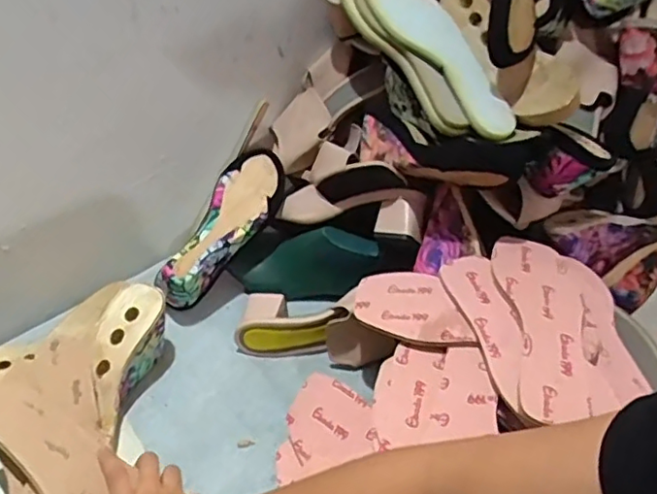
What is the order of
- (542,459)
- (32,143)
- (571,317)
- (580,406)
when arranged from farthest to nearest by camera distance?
1. (32,143)
2. (571,317)
3. (580,406)
4. (542,459)

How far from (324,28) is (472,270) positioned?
40.0 cm

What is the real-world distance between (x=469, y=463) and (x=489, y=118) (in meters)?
0.415

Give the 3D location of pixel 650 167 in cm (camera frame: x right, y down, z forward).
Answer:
(43.7, -10.8, 80.9)

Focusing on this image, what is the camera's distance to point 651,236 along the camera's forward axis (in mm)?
762

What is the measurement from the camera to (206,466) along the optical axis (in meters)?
0.637

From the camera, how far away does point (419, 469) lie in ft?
1.192

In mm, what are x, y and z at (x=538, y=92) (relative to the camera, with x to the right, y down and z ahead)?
(235, -173, 669)

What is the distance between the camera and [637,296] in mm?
738

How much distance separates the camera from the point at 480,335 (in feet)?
1.904

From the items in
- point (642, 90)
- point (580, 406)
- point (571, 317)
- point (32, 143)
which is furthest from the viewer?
point (642, 90)

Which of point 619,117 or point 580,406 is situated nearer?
point 580,406

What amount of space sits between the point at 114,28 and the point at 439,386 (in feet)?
1.618

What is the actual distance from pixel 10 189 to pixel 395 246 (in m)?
0.434

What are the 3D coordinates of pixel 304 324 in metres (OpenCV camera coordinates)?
(-0.028, 0.089, 0.706)

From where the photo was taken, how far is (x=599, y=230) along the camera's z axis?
0.733 meters

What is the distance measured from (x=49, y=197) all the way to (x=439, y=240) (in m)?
0.450

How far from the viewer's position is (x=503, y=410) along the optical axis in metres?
0.552

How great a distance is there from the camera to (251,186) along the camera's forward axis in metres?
0.756

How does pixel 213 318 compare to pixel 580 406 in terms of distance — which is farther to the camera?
pixel 213 318

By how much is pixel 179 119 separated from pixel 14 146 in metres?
0.188

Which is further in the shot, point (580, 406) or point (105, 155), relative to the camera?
point (105, 155)

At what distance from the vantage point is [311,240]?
2.494ft
